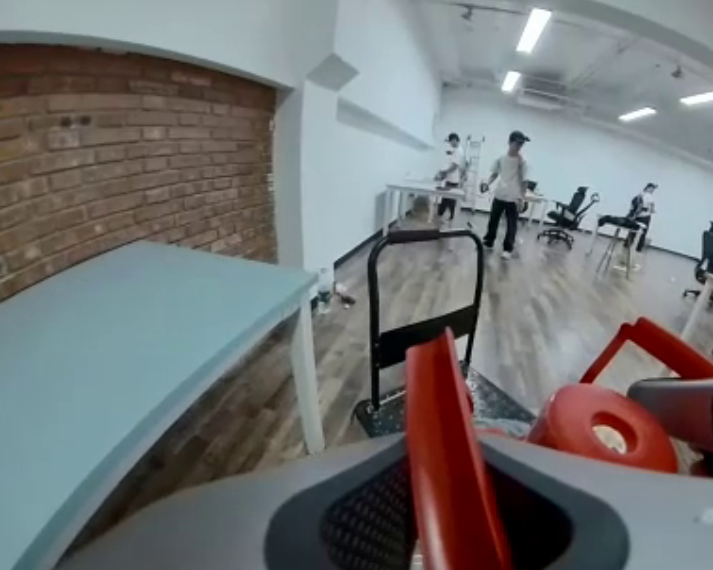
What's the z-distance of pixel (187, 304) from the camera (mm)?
579

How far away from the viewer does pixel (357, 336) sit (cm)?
170.5

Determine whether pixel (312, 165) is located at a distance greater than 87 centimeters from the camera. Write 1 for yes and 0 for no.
1

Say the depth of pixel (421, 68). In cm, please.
366.4

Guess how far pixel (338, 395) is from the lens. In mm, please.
1282

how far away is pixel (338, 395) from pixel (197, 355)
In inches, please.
37.4

